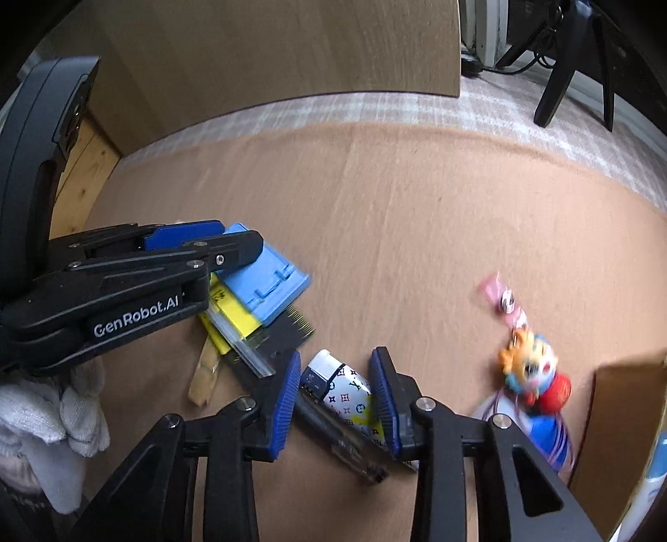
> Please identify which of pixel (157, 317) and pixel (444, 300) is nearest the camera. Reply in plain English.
Pixel (157, 317) and pixel (444, 300) differ in depth, and the closer of them is pixel (157, 317).
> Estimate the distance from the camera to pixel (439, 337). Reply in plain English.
The distance from the camera to pixel (439, 337) comes out to 12.4 centimetres.
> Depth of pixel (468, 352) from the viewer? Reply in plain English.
By my estimate, pixel (468, 352) is 11.8 centimetres from the camera.
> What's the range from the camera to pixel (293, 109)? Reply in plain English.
The camera is separated from pixel (293, 109) by 21.1 centimetres.
